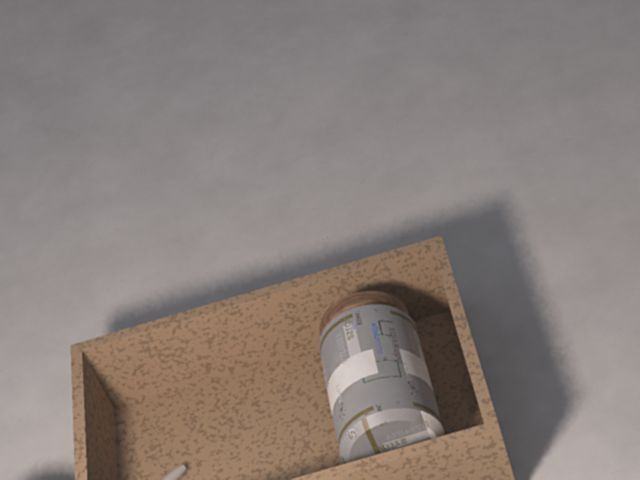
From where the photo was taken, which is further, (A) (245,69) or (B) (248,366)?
(A) (245,69)

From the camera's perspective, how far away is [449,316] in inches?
49.15

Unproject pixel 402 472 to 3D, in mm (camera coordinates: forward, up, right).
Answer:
(1077, -158, 56)

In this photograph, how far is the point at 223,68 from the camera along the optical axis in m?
1.571

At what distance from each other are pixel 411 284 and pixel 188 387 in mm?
199

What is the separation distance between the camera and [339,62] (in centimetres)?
152.8

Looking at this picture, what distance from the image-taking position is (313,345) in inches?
49.49

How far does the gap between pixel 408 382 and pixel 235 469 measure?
16.3 cm

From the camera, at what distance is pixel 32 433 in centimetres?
128.0

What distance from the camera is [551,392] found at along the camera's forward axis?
1171 mm

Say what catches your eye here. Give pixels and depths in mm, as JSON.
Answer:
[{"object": "jar", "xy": [376, 376], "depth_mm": 1121}]

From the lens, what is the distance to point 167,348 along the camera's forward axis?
4.056 feet

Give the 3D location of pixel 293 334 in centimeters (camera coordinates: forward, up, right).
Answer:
(124.6, -7.4, -2.1)

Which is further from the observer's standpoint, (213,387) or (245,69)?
(245,69)

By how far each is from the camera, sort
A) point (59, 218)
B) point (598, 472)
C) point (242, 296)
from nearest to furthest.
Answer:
point (598, 472), point (242, 296), point (59, 218)

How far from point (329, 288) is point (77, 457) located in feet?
0.756

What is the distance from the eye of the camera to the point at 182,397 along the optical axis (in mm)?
1261

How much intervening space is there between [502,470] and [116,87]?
26.75 inches
